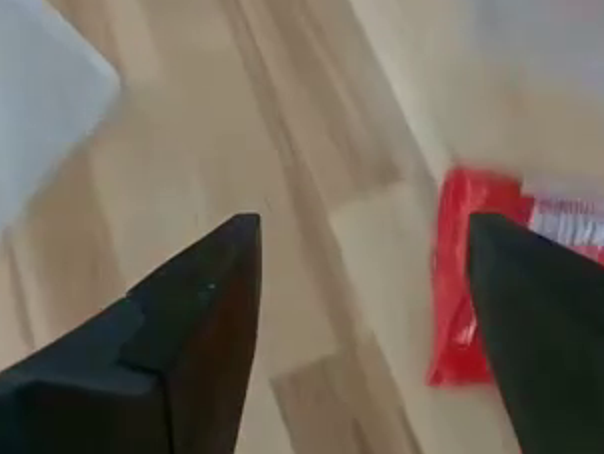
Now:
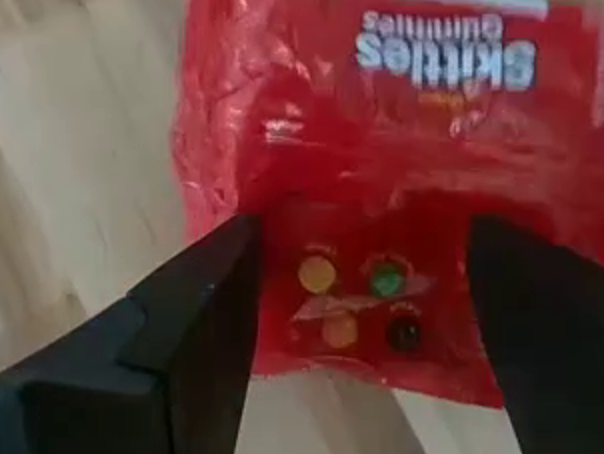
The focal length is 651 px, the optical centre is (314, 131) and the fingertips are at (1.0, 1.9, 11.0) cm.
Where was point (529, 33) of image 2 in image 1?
out of view
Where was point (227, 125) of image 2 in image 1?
[461, 255]
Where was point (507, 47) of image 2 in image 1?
out of view
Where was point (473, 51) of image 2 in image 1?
[591, 226]
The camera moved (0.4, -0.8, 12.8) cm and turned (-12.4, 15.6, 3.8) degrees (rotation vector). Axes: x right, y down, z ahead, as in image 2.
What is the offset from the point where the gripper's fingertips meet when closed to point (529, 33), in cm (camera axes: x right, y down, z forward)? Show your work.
Match in image 1: out of view, so can't triangulate
Estimated depth ≈ 11.4 cm
Right of the camera = (x - centre x) * depth / focal length = (529 - 314) * 11.4 / 651 = 3.8 cm
Down from the camera = (y - centre y) * depth / focal length = (33 - 131) * 11.4 / 651 = -1.7 cm
Offset = (right, down, depth) - fingertips = (3.8, -1.7, 11.4) - (1.0, 1.9, 11.0) = (2.8, -3.6, 0.4) cm
If I closed now, would that point be between the fingertips? no
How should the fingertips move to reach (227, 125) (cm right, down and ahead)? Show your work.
Match in image 1: (461, 255)
Lens distortion: small
Without the rotation = (461, 255) rotated by (12.4, -15.6, -3.8) degrees = (283, 107)
Shift in x = 283 - 227 = 56 px
Pixels from centre = 283 - 314 = -31 px
Depth = (focal length * move right - pixels from centre * move ahead) / shift = (651 * 0.4 - (-31) * 12.8) / 56 = (260.4 - (-396.8)) / 56 = 657.2 / 56 = 11.7 cm
Right of the camera = (x - centre x) * depth / focal length = (227 - 314) * 11.7 / 651 = -1.6 cm
Down from the camera = (y - centre y) * depth / focal length = (125 - 131) * 11.7 / 651 = -0.1 cm
Offset = (right, down, depth) - fingertips = (-1.6, -0.1, 11.7) - (1.0, 1.9, 11.0) = (-2.6, -2.0, 0.7) cm
If I closed now, would that point be between the fingertips? maybe
